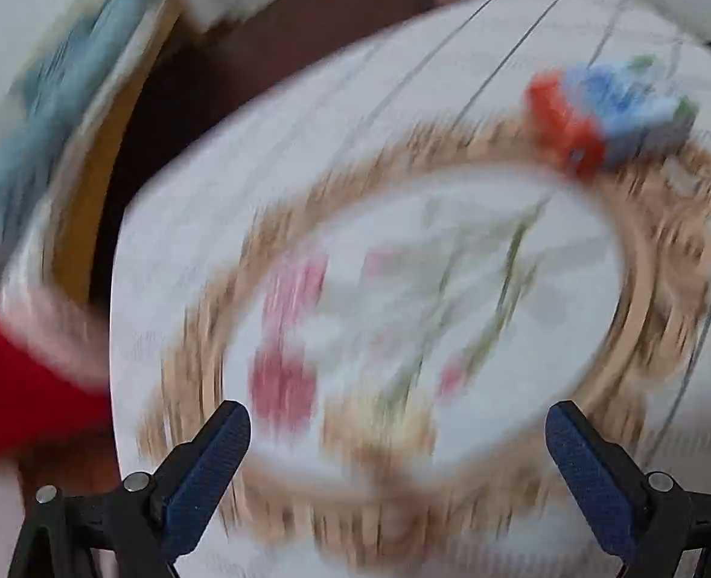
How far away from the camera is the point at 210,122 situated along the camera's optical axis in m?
1.20

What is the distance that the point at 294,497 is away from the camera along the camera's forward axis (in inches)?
5.94

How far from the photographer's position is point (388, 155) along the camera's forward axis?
0.20 meters

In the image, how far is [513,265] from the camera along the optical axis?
147 millimetres

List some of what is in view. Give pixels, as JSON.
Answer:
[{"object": "red-and-blue carton", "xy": [603, 120]}]

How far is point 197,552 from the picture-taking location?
6.27 inches

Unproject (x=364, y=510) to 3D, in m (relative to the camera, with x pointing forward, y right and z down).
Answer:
(0.136, 0.002, 0.093)

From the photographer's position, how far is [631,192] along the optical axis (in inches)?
5.23

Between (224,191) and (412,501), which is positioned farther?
(224,191)

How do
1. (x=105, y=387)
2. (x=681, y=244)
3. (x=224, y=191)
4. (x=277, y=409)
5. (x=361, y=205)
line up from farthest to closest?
(x=105, y=387), (x=224, y=191), (x=361, y=205), (x=277, y=409), (x=681, y=244)

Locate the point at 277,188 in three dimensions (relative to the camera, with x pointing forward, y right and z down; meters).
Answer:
(0.228, -0.051, -0.064)

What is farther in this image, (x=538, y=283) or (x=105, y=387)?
(x=105, y=387)

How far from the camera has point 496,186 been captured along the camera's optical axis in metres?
0.16

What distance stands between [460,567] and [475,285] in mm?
119

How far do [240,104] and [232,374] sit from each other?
1.25 metres

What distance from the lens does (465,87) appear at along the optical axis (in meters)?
0.20

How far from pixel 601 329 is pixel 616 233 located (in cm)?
4.5

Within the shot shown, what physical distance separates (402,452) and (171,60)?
256.5cm
